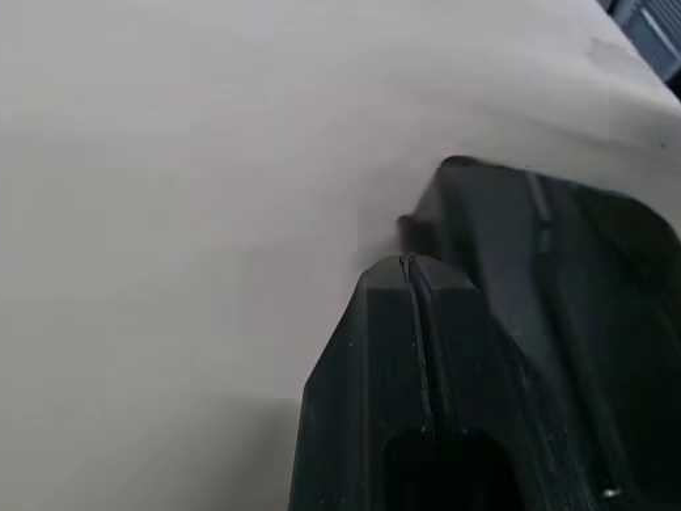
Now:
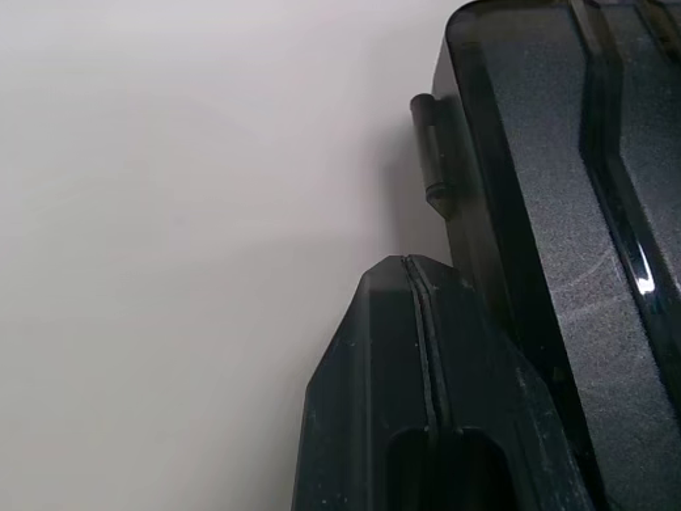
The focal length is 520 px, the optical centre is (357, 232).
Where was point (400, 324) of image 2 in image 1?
on the gripper
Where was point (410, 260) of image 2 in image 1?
on the gripper
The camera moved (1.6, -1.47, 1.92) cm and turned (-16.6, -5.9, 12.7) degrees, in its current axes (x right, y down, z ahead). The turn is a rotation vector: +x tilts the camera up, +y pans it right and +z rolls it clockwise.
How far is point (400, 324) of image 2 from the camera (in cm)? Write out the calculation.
In image 1: it moves with the camera, so can't triangulate
Estimated depth ≈ 6.9 cm
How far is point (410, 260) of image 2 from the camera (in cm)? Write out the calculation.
In image 1: it moves with the camera, so can't triangulate
Estimated depth ≈ 8.8 cm
